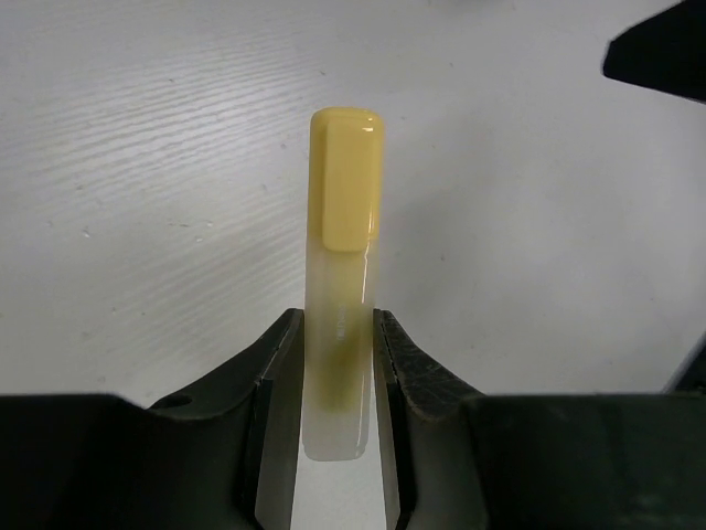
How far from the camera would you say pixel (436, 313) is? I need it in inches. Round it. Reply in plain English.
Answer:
Its depth is about 11 inches.
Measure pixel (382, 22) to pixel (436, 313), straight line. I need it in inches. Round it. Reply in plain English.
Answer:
About 7 inches, straight-line.
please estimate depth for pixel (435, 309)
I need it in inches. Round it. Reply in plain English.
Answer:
Roughly 11 inches.
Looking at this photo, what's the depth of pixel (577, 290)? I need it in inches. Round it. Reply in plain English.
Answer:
14 inches, roughly.
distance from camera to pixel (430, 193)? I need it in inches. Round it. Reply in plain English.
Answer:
Looks like 11 inches.
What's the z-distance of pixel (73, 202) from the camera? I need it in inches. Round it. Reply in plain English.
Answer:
Somewhere near 7 inches.
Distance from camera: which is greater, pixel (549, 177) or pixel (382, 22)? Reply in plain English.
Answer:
Pixel (549, 177) is further.
